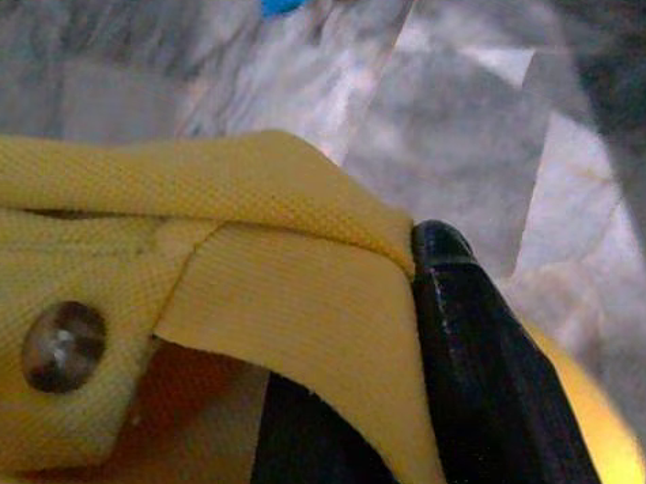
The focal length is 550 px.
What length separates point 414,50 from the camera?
3.286 feet

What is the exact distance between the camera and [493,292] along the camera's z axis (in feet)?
0.221

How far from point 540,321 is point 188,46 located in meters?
0.812

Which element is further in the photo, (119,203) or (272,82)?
(272,82)

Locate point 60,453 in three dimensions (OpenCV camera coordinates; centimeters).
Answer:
(-2.9, 2.4, 6.3)

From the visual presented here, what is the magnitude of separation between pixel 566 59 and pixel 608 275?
414 millimetres

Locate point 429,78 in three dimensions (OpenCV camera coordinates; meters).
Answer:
(0.188, -0.290, 0.966)

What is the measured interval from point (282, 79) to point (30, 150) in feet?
3.180

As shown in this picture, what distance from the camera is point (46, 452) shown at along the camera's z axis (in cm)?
6.3

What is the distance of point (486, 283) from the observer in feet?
0.225

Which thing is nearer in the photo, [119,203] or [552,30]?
[119,203]

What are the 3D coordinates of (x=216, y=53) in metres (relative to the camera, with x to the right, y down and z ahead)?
(-0.202, -0.359, 1.058)

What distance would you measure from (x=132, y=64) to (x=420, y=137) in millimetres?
577

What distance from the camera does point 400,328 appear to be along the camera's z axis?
6.4 cm

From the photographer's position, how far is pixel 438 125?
0.913m

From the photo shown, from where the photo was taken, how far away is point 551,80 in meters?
0.933

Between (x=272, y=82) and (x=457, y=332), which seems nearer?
(x=457, y=332)

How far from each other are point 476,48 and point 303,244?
3.361ft

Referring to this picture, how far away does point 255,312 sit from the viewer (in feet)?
0.207

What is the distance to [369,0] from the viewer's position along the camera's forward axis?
1084 mm

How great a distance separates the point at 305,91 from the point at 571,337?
597mm
